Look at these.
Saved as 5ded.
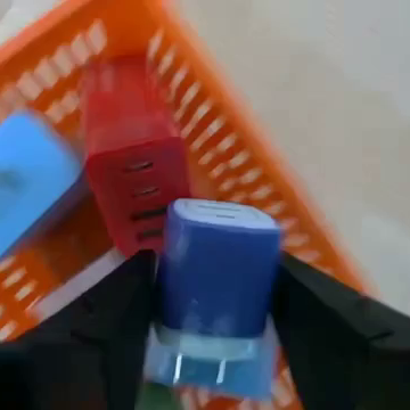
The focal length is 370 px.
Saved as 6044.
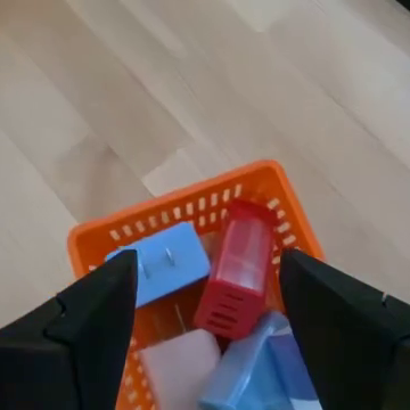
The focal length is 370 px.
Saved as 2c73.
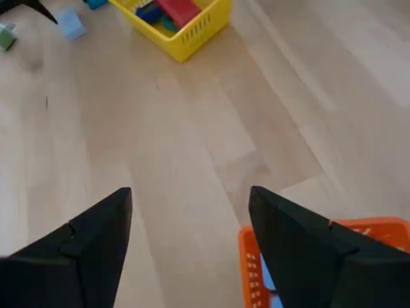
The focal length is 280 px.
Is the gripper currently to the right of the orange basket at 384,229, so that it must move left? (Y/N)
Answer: N
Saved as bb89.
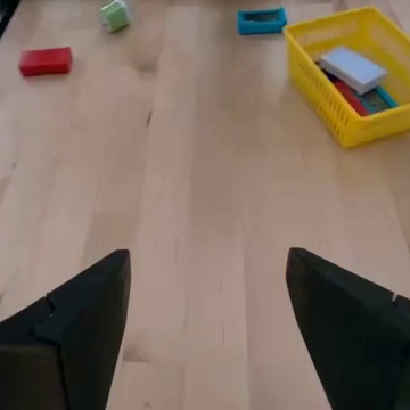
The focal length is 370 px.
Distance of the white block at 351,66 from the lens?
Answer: roughly 39.6 centimeters
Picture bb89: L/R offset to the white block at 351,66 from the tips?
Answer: 17.4 centimeters right
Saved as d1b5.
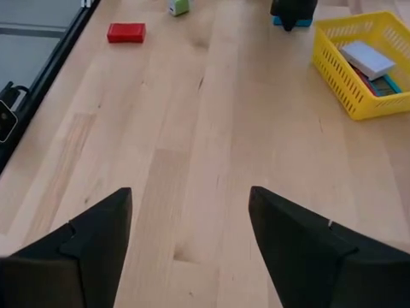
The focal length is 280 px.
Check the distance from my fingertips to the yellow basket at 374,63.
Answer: roughly 39.7 centimeters
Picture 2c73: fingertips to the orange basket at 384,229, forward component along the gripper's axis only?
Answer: roughly 6.3 centimeters
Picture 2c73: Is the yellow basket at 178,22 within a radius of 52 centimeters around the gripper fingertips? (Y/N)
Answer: Y
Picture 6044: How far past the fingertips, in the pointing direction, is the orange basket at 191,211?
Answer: roughly 8.8 centimeters
